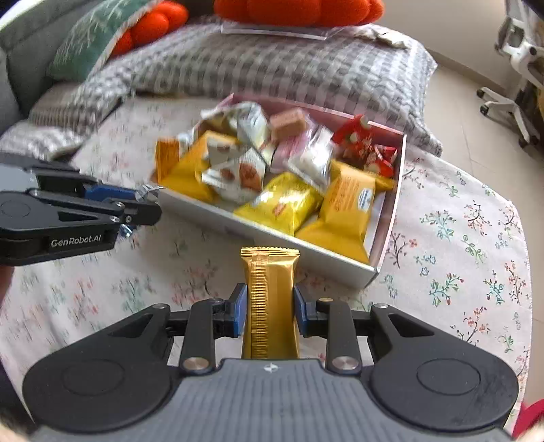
Query: Say the depth of the white cardboard snack box at (272,235). Report lengths in centimetres. Answer in JSON.
Result: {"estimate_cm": 20.8}
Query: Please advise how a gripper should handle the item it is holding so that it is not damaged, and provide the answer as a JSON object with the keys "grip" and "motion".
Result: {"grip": "Hold it by its sides with light, even pressure so that the contents are not crushed.", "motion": "Move it slowly and smoothly, and lower it gently before releasing it."}
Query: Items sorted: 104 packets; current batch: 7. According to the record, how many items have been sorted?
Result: 104 packets
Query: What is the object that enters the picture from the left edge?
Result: It is a black robotic gripper or a similar mechanical device.
Query: What is the direct line distance between the white cardboard snack box at (272,235) and the gold-wrapped bar at (271,299)? Report lengths in centimetres. Answer in JSON.
Result: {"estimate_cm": 8.0}
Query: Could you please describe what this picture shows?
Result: A black gripper holds a gold-wrapped item above a floral cloth, near an open box of colourful packets, with another black device at the left and cushions and a checked fabric in the background.
